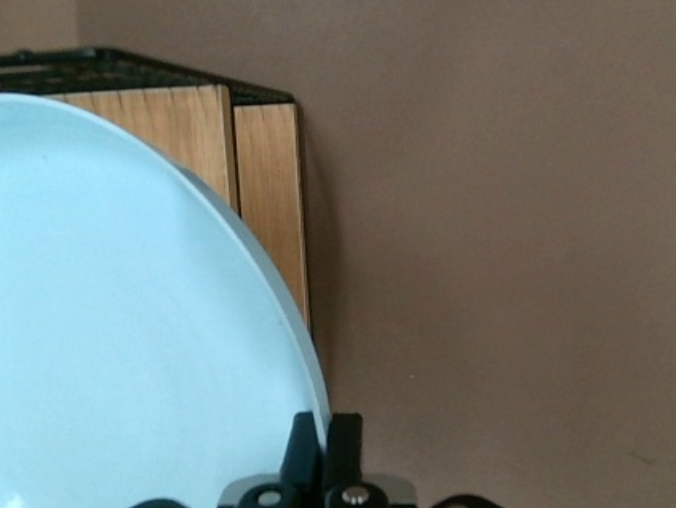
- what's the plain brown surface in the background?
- It's a wall.
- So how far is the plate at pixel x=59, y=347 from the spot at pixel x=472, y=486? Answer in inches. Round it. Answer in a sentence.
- The real-world distance between the plate at pixel x=59, y=347 and the spot at pixel x=472, y=486 is approximately 14 in.
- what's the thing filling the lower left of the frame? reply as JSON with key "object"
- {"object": "light blue plate"}
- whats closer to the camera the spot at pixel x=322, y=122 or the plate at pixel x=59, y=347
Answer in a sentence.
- For the spot at pixel x=322, y=122 versus the plate at pixel x=59, y=347, closer to the camera is the plate at pixel x=59, y=347.
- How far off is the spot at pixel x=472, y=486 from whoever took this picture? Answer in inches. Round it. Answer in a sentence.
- The depth of the spot at pixel x=472, y=486 is 18 in.
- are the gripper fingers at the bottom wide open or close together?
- close together
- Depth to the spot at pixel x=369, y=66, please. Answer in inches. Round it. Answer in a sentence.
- As far as I can tell, the spot at pixel x=369, y=66 is 16 in from the camera.
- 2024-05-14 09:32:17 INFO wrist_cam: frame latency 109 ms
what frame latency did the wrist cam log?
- 109 ms
